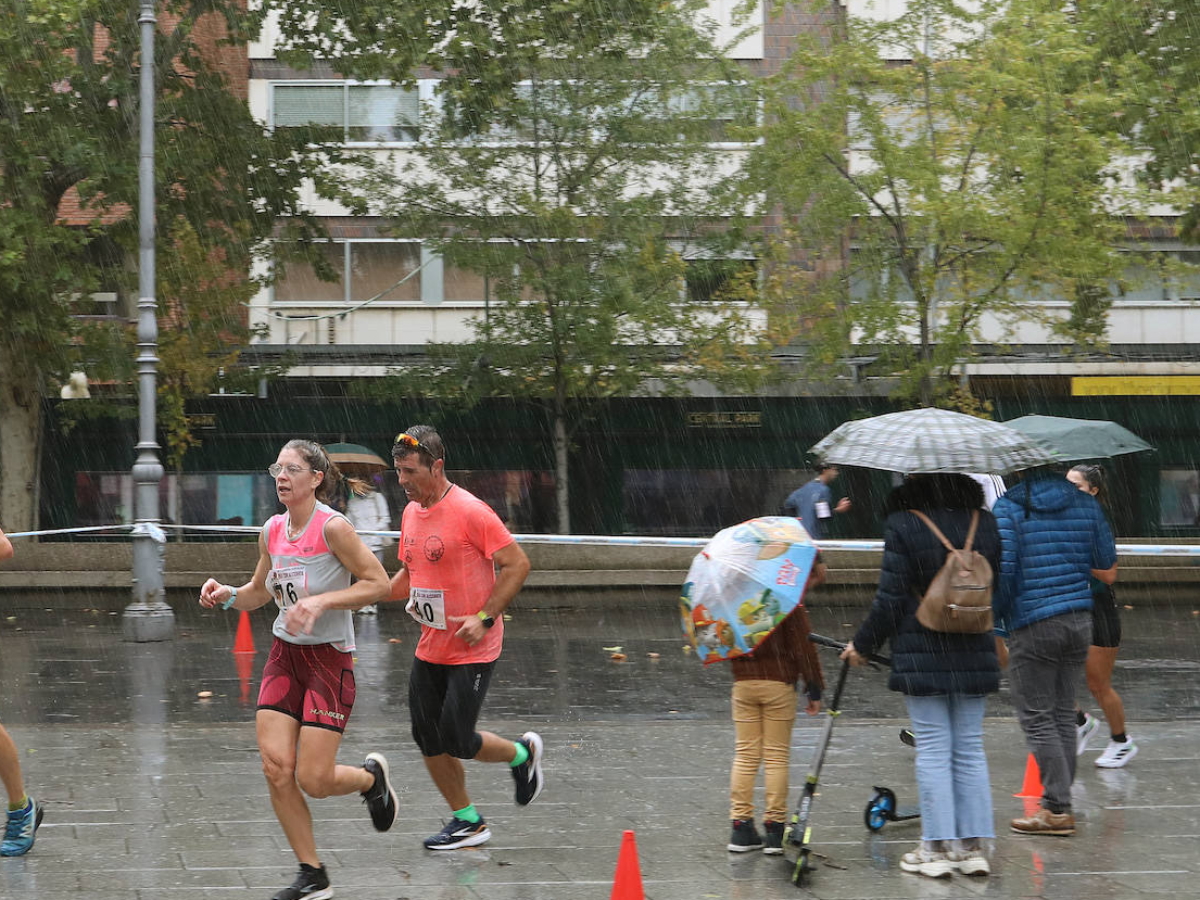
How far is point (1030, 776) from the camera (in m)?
7.902
